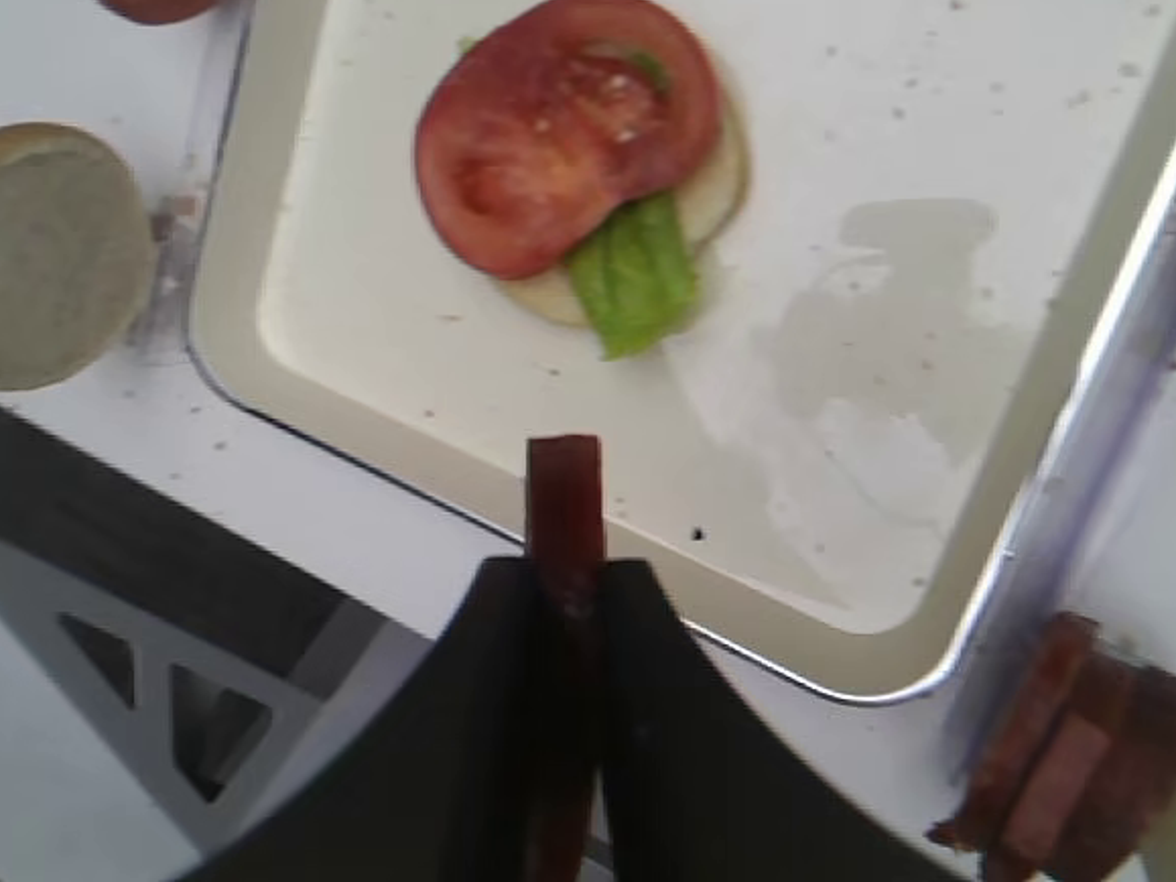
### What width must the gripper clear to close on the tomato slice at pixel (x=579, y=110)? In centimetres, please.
~5.9 cm

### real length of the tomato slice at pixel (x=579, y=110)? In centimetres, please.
~8.8 cm

